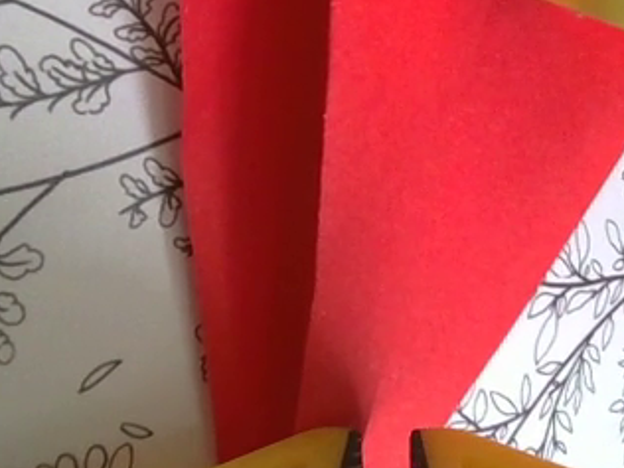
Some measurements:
> So how far away from us is point (x=275, y=354) in this picture in inches? Round it. Just the number.
4
> So how far away from us is point (x=89, y=119) in this picture in inches? Round it. Just the number.
3
> So how far away from us is point (x=506, y=26) in this picture in inches? Round it. Just the number.
4
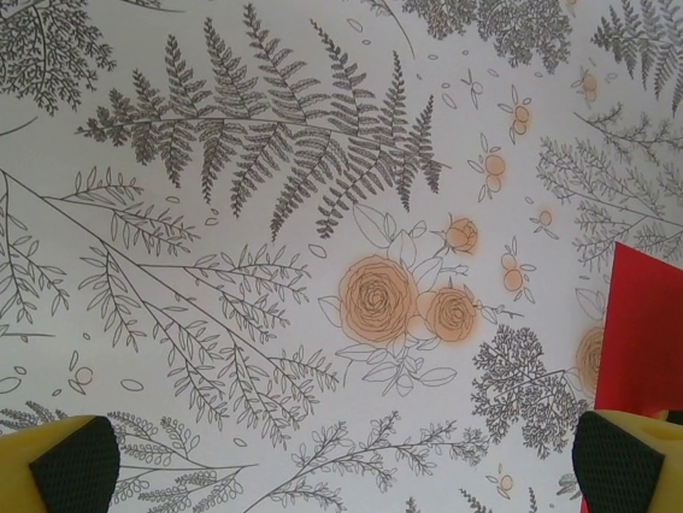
> So how far away from us is point (x=617, y=240) in this picture in inches? Round it. Just the number.
11
> So how far away from us is point (x=153, y=224) in this picture in inches? Round it. Just the number.
7
> So how far away from us is point (x=637, y=475) in this picture in inches? Round it. Just the number.
3
